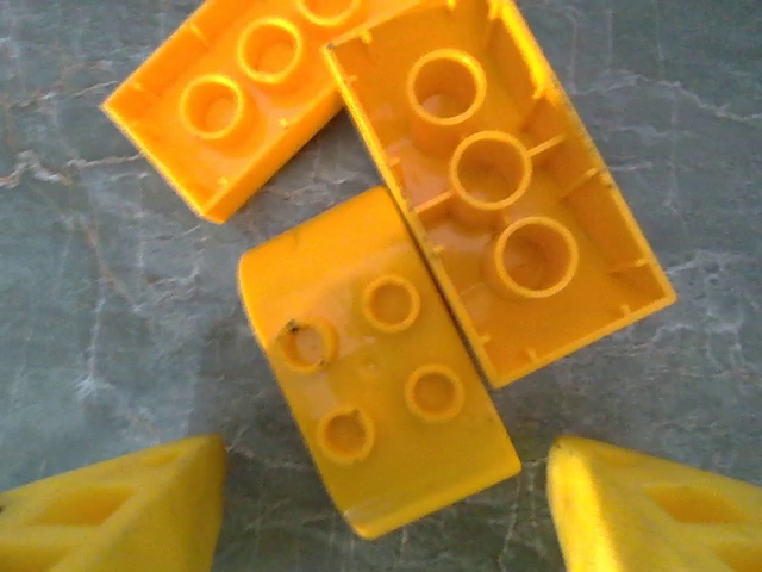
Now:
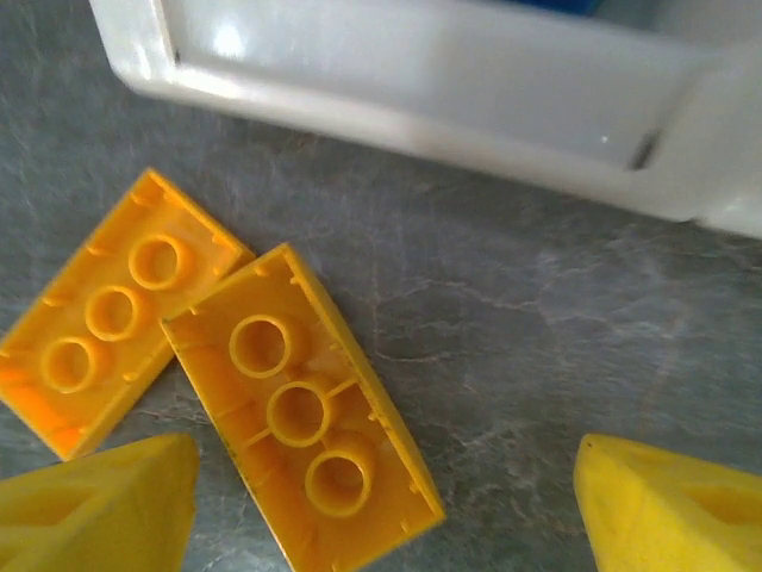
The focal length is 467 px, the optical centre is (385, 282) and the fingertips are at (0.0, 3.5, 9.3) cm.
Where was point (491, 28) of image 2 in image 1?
out of view
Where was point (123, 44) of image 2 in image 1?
out of view
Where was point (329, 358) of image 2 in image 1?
[528, 112]
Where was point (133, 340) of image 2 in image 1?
[291, 85]
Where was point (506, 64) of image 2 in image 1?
out of view
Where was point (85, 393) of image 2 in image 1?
[229, 142]
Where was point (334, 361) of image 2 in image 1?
[535, 116]
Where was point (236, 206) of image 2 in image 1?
out of view
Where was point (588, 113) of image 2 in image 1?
out of view
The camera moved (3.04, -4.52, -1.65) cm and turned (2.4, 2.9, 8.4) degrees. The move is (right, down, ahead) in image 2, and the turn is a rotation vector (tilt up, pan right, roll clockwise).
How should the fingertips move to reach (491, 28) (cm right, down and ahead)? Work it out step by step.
Same point in image 1: out of view, so can't triangulate
Depth by eye ~ 7.4 cm
Right of the camera = (x - centre x) * depth / focal length = (491 - 385) * 7.4 / 467 = 1.7 cm
Down from the camera = (y - centre y) * depth / focal length = (28 - 282) * 7.4 / 467 = -4.0 cm
Offset = (right, down, depth) - fingertips = (1.7, -4.0, 7.4) - (0.0, 3.5, 9.3) = (1.7, -7.5, -1.9) cm
Would closing now pinch that exact spot? no
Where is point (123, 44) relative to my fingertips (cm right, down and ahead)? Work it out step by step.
Same point in image 1: out of view, so can't triangulate
Depth by eye ~ 8.8 cm
Right of the camera = (x - centre x) * depth / focal length = (123 - 385) * 8.8 / 467 = -4.9 cm
Down from the camera = (y - centre y) * depth / focal length = (44 - 282) * 8.8 / 467 = -4.5 cm
Offset = (right, down, depth) - fingertips = (-4.9, -4.5, 8.8) - (0.0, 3.5, 9.3) = (-4.9, -8.0, -0.5) cm
Would closing now pinch that exact spot? no
